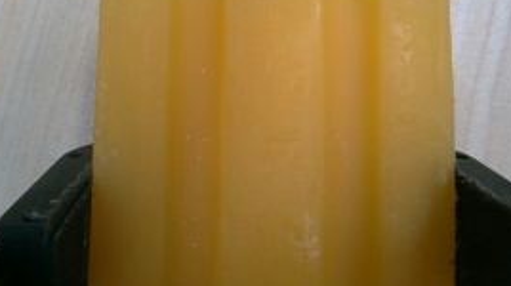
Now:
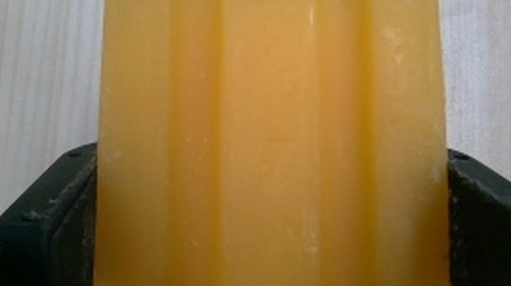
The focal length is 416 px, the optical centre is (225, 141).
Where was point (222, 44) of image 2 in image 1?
moved
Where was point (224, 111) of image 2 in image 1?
moved
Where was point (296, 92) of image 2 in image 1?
moved
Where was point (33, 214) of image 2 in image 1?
on the gripper
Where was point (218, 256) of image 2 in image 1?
moved
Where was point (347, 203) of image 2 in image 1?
moved
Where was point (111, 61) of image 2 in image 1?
moved
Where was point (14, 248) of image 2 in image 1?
on the gripper
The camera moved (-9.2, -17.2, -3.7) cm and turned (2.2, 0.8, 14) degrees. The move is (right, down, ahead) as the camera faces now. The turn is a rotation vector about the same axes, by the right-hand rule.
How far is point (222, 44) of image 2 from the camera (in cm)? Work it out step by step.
In image 1: it moved, so can't triangulate
Depth by eye ~ 7.8 cm
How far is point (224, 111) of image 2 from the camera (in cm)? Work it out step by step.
In image 1: it moved, so can't triangulate
Depth by eye ~ 7.7 cm
